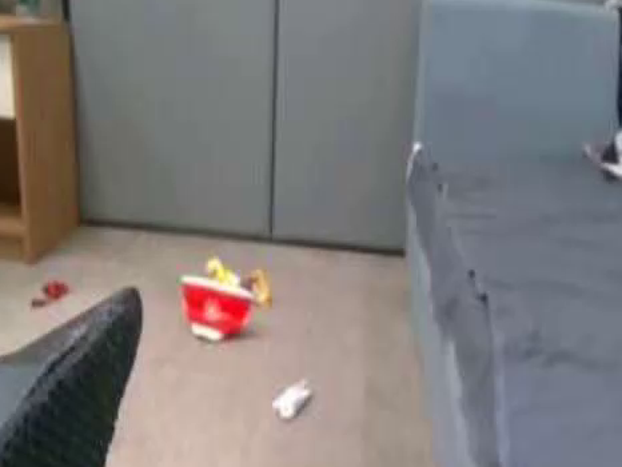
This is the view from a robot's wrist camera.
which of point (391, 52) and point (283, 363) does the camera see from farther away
Point (391, 52)

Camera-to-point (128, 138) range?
1.98 meters

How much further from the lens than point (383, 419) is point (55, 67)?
0.69 meters

